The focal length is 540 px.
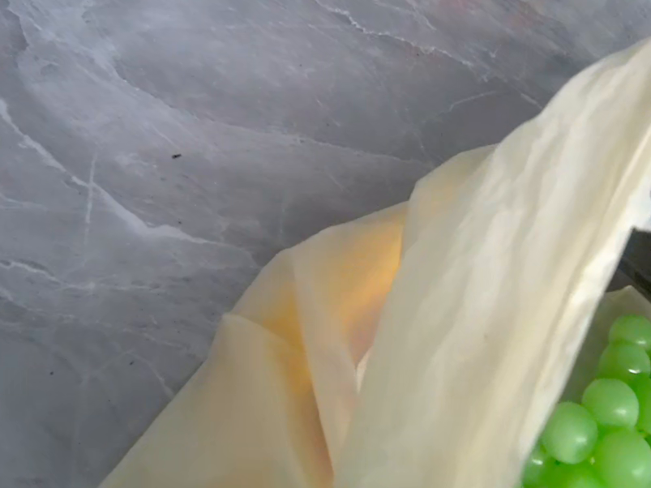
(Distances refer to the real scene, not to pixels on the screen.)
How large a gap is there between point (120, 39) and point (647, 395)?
243 millimetres

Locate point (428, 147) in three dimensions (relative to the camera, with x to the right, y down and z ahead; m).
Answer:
(0.052, -0.044, 0.264)

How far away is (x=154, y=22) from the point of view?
0.844 feet

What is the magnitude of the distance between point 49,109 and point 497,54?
231mm

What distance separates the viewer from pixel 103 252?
20.2 centimetres

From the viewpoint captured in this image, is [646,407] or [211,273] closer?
[646,407]

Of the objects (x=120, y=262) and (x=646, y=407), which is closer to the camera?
(x=646, y=407)

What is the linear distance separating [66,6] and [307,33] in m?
0.10

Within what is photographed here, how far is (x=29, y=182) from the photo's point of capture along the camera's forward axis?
209mm

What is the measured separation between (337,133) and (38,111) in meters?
0.11

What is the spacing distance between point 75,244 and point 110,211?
1.6 centimetres

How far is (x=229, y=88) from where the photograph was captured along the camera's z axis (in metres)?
0.25

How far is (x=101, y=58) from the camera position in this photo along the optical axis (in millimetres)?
241

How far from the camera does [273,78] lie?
0.851 feet

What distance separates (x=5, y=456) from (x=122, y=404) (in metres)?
0.03

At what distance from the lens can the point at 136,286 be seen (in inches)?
7.84

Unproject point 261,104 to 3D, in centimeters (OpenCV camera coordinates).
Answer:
(-2.6, -5.7, 25.0)

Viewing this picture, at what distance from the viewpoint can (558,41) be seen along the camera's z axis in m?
0.34

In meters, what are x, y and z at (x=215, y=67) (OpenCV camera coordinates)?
(-0.045, -0.072, 0.254)

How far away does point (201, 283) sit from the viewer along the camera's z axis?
0.20 m
